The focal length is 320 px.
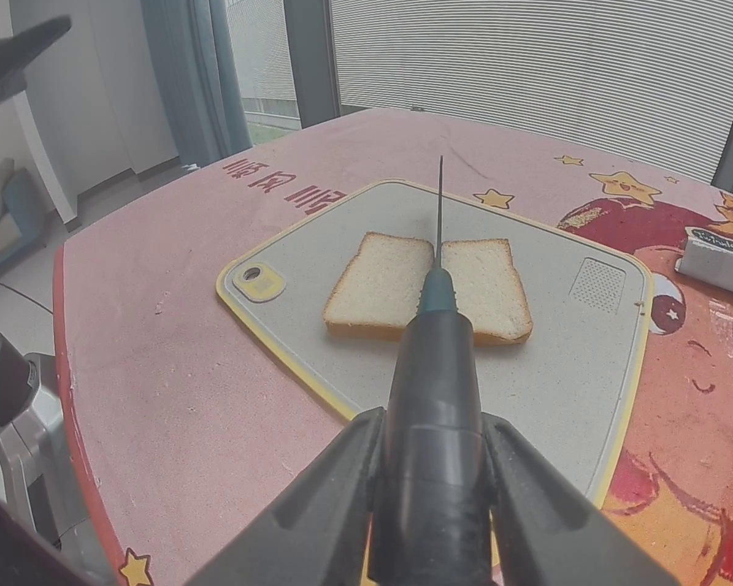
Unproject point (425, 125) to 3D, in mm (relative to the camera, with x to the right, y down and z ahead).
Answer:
(88, -266, 461)

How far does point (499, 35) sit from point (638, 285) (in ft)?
2.921

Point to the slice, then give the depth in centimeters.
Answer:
[376,284], 18.4 centimeters

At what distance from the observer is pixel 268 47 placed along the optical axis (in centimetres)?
146.5

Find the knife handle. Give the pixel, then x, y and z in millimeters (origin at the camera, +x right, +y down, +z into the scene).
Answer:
(437, 397), at (16, 25, 74)

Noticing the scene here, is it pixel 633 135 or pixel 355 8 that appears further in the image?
pixel 355 8

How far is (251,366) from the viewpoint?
176 millimetres

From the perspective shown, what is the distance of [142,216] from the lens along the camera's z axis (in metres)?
0.349

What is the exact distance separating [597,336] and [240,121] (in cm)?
194.3

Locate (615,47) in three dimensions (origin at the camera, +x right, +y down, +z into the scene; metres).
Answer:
(0.570, -0.584, 0.470)

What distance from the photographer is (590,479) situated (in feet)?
0.329

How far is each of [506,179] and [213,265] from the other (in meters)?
0.287

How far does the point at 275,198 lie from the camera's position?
12.74 inches

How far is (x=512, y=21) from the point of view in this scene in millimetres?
611

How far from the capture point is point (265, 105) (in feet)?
5.691

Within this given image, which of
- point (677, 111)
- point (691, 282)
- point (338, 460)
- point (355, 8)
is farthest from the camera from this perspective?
point (355, 8)

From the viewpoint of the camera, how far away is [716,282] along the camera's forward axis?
0.143 meters

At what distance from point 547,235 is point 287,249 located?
0.201 metres

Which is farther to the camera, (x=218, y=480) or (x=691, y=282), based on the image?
(x=691, y=282)
